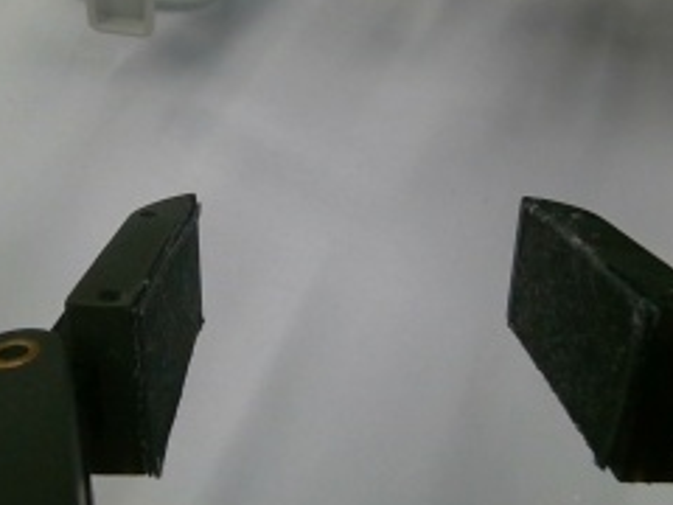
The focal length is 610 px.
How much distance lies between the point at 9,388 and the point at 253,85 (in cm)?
18.8

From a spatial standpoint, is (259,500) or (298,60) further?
(298,60)

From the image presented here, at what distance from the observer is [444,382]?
198 millimetres

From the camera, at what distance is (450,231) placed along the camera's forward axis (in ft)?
0.735

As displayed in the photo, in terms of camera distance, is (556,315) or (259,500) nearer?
(556,315)

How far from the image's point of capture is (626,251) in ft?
0.283

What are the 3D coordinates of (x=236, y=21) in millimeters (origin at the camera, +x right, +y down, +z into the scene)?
(-41, -95, 246)

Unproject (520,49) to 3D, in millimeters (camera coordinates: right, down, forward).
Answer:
(82, -91, 275)

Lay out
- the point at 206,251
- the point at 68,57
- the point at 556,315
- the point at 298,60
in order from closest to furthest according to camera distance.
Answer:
the point at 556,315
the point at 206,251
the point at 68,57
the point at 298,60

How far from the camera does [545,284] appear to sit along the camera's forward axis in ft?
0.317

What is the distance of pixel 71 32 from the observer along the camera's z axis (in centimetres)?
22.4

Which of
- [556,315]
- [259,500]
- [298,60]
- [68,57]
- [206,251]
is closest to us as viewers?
[556,315]

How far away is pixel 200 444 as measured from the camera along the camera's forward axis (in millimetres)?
172

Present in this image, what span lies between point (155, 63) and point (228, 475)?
0.151 meters

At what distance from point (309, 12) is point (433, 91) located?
6.3 cm

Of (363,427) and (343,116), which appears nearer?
(363,427)

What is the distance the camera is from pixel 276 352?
0.189 meters

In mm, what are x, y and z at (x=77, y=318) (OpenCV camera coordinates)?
(-31, 8, 71)

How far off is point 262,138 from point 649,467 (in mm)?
173

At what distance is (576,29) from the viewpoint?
0.289m

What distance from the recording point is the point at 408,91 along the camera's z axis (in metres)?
0.250

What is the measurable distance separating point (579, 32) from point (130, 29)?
206 mm

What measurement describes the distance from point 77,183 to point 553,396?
173 mm
